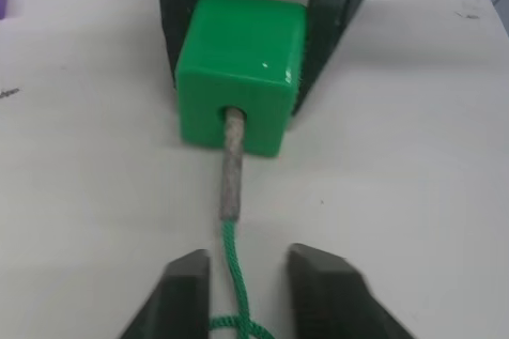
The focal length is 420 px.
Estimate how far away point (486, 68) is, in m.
0.13
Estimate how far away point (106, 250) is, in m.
0.10
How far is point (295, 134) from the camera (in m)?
0.12
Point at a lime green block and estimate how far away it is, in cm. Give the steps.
Pixel: (242, 51)
Edge pixels: (177, 63), (299, 82)
Apparent size = sqrt((299 - 177)^2 + (82 - 63)^2) = 123 px
Physical size ≈ 2.7 cm
Distance = focal length * physical size / apparent size = 420 * 2.7 / 123 = 9.2 cm
